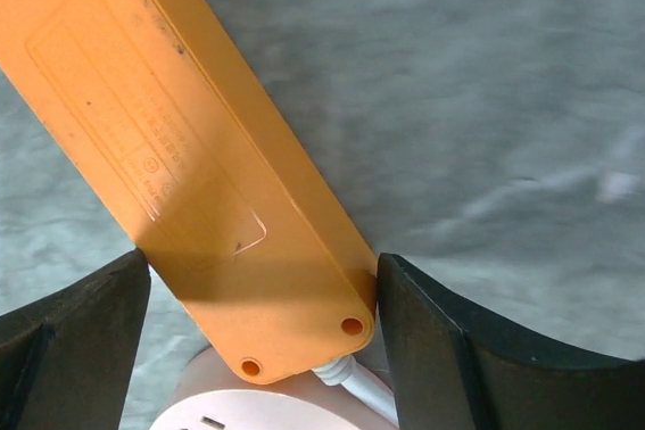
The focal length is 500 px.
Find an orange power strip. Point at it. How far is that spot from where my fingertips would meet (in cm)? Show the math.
Where the fingertips would meet: pixel (263, 263), depth: about 14.9 cm
Orange power strip: pixel (81, 5), depth: about 11.5 cm
Ahead = object depth - fingertip depth = 11.5 - 14.9 = -3.4 cm
Right of the fingertips: about -4.1 cm
Down from the fingertips: about -6.5 cm
Straight-line distance = sqrt(ahead^2 + right^2 + down^2) = sqrt((-3.4)^2 + (-4.1)^2 + (-6.5)^2) = 8.4 cm
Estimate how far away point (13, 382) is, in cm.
7.5
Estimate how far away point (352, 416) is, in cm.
15.0
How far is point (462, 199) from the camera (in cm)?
14.8
